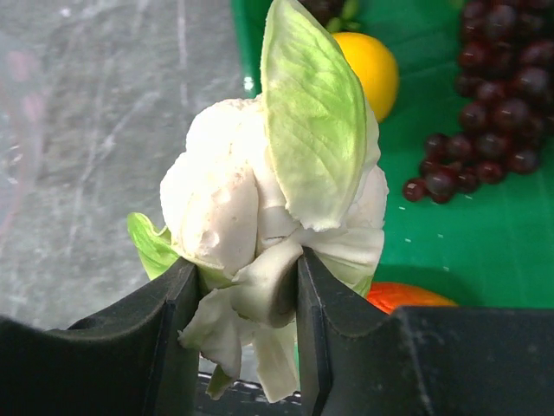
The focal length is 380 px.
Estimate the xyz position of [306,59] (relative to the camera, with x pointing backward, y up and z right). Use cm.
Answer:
(-11.6, 4.6, 0.9)

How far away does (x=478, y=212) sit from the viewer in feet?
0.979

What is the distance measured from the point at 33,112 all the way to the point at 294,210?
53.0 centimetres

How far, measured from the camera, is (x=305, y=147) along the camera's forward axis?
0.113 metres

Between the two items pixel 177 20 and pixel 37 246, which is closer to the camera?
pixel 177 20

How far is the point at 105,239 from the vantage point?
1.508 feet

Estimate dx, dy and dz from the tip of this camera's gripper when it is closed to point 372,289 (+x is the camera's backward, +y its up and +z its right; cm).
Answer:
(-14.6, -4.5, 8.3)

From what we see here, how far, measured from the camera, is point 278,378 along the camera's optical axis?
0.138 metres

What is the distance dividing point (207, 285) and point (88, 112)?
0.425 metres

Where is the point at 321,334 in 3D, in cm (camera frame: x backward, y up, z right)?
(-7.7, -2.6, 0.9)

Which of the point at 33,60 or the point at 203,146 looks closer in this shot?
the point at 203,146

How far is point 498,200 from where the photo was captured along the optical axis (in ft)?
0.960

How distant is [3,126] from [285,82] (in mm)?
583

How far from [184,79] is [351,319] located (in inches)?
15.06

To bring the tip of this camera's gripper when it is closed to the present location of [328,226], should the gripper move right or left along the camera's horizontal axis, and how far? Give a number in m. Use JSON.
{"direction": "right", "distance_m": 0.025}

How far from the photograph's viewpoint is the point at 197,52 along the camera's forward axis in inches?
15.53

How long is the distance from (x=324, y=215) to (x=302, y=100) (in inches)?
1.42

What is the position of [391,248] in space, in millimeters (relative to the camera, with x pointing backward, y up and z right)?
(-325, -35, 99)

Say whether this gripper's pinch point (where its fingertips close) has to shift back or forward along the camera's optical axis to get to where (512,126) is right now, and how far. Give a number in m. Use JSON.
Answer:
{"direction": "forward", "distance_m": 0.085}

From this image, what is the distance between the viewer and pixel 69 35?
0.469 meters

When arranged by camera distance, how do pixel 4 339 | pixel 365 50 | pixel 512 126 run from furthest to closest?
pixel 365 50, pixel 512 126, pixel 4 339

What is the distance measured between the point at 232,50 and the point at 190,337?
0.339m

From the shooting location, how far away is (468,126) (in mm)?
251

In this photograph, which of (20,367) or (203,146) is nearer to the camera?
(20,367)

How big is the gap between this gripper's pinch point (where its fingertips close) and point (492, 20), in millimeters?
213

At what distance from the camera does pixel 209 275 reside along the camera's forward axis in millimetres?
119

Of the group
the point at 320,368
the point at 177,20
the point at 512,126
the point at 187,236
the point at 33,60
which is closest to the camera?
the point at 320,368
